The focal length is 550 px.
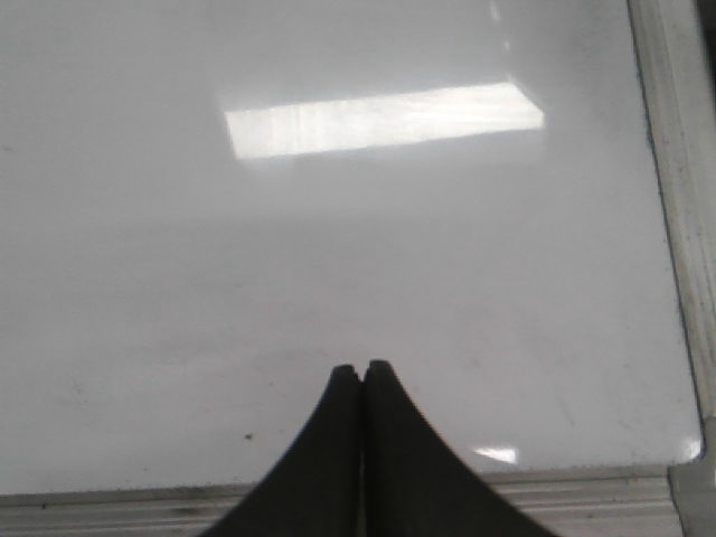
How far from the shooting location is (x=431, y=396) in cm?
16.1

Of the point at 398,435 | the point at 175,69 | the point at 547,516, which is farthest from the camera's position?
the point at 175,69

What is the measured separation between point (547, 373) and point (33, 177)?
0.167m

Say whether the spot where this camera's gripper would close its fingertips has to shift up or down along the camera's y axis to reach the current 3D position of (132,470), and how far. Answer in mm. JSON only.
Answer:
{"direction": "down", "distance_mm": 30}

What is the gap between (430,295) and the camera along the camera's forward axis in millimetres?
166

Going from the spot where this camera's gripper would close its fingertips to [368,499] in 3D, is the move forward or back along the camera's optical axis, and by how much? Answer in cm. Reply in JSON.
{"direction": "back", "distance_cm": 2.3}

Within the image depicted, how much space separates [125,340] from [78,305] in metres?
0.018

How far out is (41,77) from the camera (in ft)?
0.579

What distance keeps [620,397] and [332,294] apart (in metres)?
0.088

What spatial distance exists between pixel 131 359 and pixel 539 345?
0.121 meters

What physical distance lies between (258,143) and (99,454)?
0.341ft

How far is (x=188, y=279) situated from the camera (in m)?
0.167

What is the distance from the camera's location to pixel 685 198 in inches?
6.58

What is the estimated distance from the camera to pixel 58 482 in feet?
0.525

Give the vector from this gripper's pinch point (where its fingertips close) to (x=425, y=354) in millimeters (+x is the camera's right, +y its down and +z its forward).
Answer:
(18, -3, 46)

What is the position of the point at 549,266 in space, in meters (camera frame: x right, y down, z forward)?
(0.056, 0.003, 0.165)

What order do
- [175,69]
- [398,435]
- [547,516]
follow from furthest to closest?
1. [175,69]
2. [547,516]
3. [398,435]

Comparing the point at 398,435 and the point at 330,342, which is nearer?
the point at 398,435

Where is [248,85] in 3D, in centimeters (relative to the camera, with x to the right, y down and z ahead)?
(-3.6, -5.5, 17.7)

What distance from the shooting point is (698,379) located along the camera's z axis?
15.9cm

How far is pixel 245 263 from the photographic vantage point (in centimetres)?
16.8

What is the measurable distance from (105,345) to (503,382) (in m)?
0.119

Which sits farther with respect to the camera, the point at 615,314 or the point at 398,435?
the point at 615,314

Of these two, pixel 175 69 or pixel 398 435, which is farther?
pixel 175 69

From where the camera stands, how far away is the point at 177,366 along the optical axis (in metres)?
0.164

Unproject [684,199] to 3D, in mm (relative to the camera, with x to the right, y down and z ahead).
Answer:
(97, -17, 167)

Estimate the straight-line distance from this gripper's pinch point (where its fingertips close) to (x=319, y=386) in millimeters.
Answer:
48
